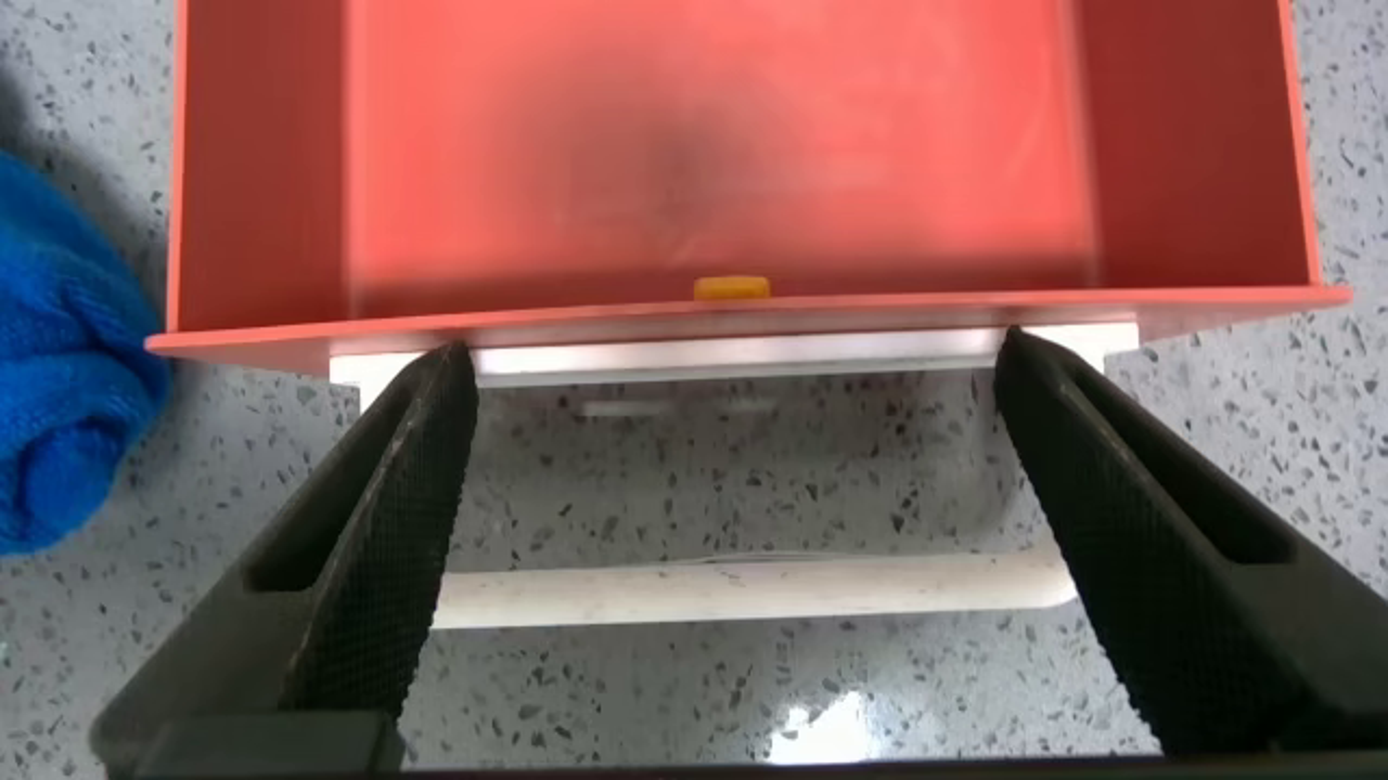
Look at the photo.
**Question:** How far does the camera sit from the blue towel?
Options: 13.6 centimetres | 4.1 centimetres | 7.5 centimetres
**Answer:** 13.6 centimetres

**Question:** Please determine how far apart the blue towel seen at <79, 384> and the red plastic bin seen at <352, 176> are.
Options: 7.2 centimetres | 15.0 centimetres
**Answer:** 7.2 centimetres

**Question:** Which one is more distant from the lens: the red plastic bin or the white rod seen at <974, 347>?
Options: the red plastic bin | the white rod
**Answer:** the red plastic bin

